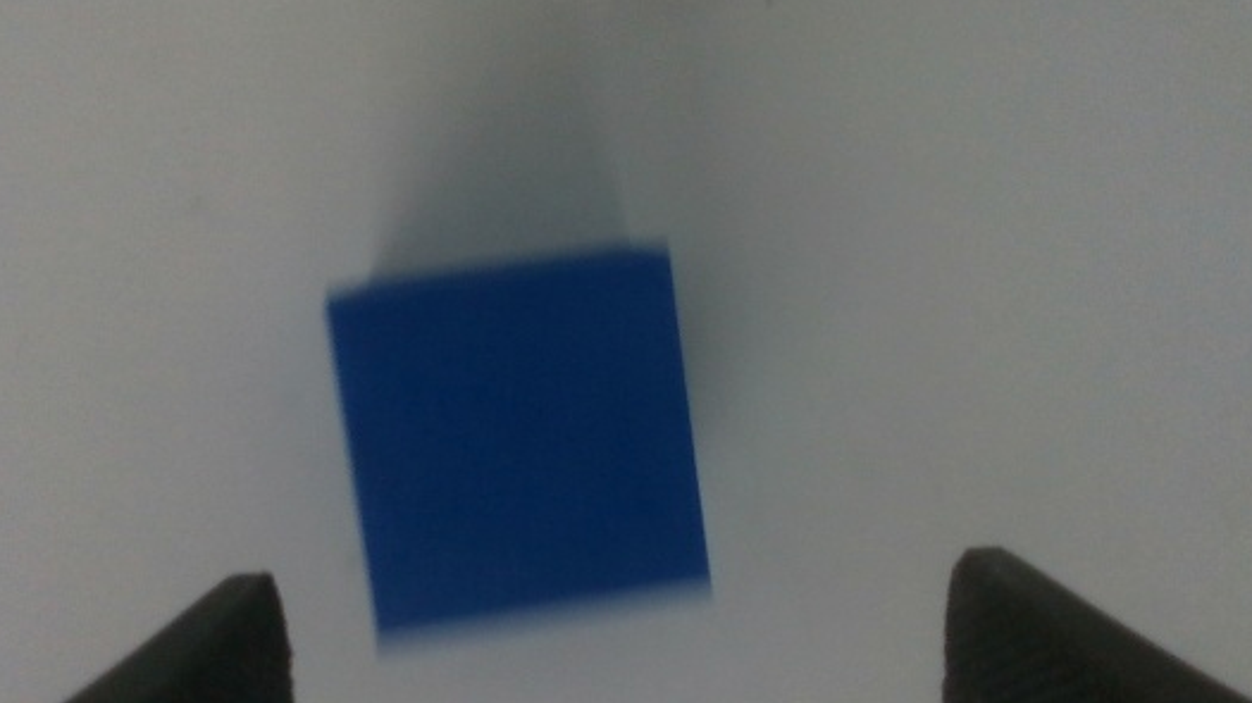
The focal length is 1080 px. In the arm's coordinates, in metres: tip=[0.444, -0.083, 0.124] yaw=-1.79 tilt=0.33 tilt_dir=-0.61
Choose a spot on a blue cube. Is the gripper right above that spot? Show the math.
Blue cube: pixel (509, 363)
Going straight down, the gripper lands at: (578, 555)
Offset right in the image: about -0.009 m
Offset up in the image: about 0.031 m
Image right, in the arm's axes = (cos(yaw), sin(yaw)) = (cos(-1.79), sin(-1.79)) = (-0.217, -0.976)
Image up, in the arm's axes = (-sin(yaw), cos(yaw)) = (0.976, -0.217)
Move = offset right * image right + offset up * image up = -0.009 * (-0.217, -0.976) + 0.031 * (0.976, -0.217) = (0.032, 0.002) m
New position = tip + move = (0.444, -0.083) + (0.032, 0.002) = (0.476, -0.081) m
Distance to move = sqrt(0.032^2 + 0.002^2) = 0.032 m
Lined up (within 0.02 m)? 0.032 >= 0.02, so no
